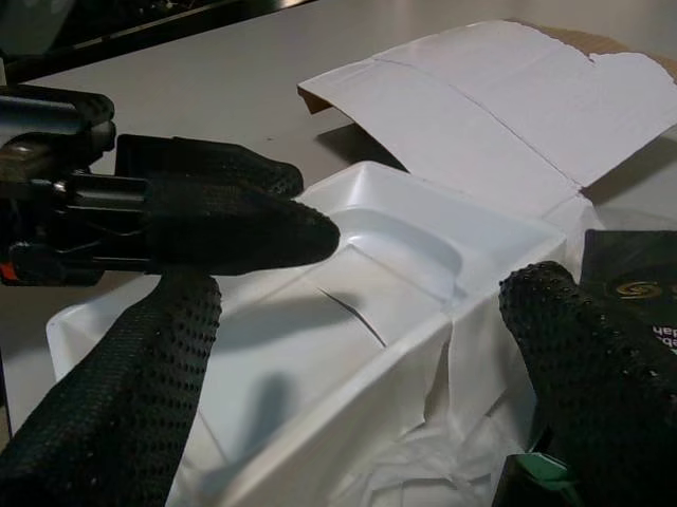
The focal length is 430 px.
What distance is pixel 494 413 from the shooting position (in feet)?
0.393

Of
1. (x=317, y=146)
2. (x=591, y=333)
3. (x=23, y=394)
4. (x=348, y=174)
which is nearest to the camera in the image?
(x=591, y=333)

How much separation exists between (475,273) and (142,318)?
0.391 feet

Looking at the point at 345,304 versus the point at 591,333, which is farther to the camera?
the point at 345,304

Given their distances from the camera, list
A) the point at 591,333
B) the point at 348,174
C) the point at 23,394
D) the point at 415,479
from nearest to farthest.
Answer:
the point at 591,333
the point at 415,479
the point at 23,394
the point at 348,174

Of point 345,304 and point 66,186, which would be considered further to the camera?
point 345,304

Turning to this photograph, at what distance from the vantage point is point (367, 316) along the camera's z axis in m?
0.160

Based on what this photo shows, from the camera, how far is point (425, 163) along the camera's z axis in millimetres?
193

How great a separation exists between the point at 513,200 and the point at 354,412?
11.8 centimetres

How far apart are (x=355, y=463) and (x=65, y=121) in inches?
4.82

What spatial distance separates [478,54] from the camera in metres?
0.238

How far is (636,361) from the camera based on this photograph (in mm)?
60

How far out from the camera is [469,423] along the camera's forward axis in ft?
0.386

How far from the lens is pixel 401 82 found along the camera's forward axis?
0.238 meters

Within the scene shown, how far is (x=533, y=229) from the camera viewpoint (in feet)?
0.477

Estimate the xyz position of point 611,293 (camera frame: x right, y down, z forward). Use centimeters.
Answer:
(8.7, 1.4, 13.4)

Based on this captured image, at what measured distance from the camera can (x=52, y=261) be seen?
4.41 inches

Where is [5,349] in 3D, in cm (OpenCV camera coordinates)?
(-12.7, 3.8, 16.1)

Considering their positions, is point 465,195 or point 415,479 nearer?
point 415,479

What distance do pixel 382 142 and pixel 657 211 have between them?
0.123 meters

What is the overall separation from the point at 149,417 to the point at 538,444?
99 millimetres

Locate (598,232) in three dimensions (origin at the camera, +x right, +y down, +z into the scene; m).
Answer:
(0.098, -0.006, 0.159)

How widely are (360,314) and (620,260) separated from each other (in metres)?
0.093
